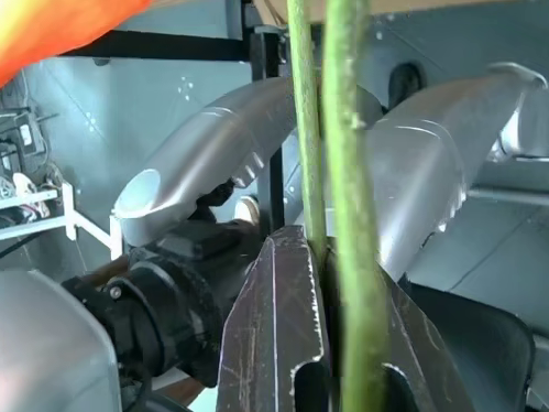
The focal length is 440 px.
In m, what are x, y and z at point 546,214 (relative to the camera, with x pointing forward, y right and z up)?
(0.725, 0.462, -0.014)

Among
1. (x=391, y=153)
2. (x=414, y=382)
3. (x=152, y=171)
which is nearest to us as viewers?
(x=414, y=382)

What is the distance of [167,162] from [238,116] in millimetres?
98

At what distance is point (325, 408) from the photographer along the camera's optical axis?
0.060 meters

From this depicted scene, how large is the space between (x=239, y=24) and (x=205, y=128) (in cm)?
59.0

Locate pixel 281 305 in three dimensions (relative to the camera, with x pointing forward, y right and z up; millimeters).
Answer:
(65, 1, -15)

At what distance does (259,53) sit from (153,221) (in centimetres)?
51.7

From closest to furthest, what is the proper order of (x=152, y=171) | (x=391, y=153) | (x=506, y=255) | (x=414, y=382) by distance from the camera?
(x=414, y=382) → (x=391, y=153) → (x=152, y=171) → (x=506, y=255)

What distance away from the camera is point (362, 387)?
0.201 feet

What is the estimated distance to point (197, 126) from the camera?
0.453 meters

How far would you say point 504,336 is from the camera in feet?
1.642

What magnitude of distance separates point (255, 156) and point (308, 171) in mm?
412

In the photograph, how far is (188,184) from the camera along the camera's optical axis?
0.418 metres

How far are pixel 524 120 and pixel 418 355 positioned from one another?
16.82 inches

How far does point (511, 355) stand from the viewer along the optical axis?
1.619ft

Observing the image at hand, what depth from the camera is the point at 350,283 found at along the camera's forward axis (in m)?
0.064

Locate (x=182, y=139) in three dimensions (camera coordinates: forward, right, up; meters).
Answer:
(0.444, -0.094, 0.068)

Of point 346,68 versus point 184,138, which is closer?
point 346,68

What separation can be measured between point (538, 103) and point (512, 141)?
51 mm

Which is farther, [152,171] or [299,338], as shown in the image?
[152,171]

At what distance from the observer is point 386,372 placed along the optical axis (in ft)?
0.197

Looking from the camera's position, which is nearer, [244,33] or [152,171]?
[152,171]

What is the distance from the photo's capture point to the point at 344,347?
63mm
